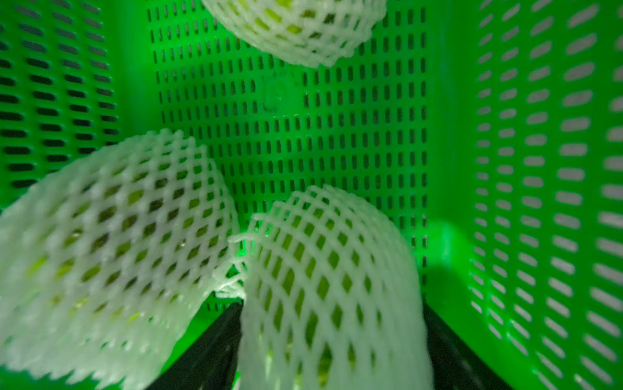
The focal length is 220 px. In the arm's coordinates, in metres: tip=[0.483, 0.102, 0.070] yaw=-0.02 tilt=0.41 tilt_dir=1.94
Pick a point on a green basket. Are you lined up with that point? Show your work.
Green basket: at (466, 122)
Going straight down, the gripper lands at: (334, 266)
Offset right in the picture ~ 0.068 m
Offset up in the picture ~ 0.081 m
Picture right, in the arm's axes = (cos(yaw), sin(yaw)) = (cos(-0.02), sin(-0.02)) = (1.000, -0.020)
Picture up, in the arm's axes = (-sin(yaw), cos(yaw)) = (0.020, 1.000)
Move = offset right * picture right + offset up * picture up = 0.068 * (1.000, -0.020) + 0.081 * (0.020, 1.000) = (0.070, 0.080) m
Goal = tip + move = (0.483, 0.102) + (0.070, 0.080) = (0.553, 0.182) m
Distance to move = sqrt(0.070**2 + 0.080**2) = 0.106 m
Lined up (within 0.02 m)? 0.106 >= 0.02, so no
